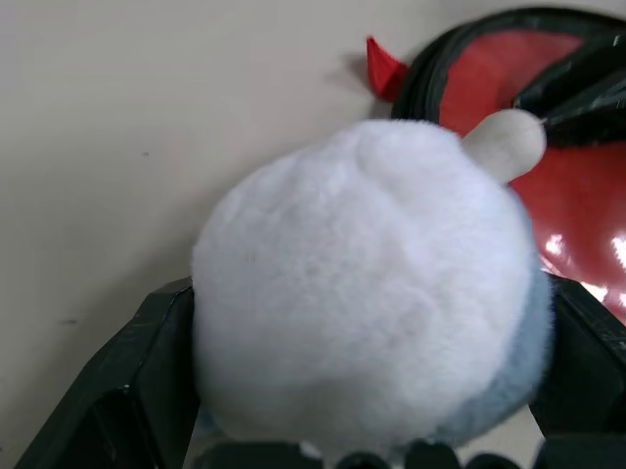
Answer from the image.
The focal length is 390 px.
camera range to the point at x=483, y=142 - 0.08 meters.
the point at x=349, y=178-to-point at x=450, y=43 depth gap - 0.09 meters.
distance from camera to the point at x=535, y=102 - 0.15 meters.
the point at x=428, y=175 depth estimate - 0.07 meters.
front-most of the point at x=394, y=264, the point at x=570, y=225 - The point at x=394, y=264.
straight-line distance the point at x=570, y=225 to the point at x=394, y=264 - 0.11 meters.
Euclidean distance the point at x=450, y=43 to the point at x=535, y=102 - 0.04 meters.
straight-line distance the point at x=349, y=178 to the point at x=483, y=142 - 0.03 meters.
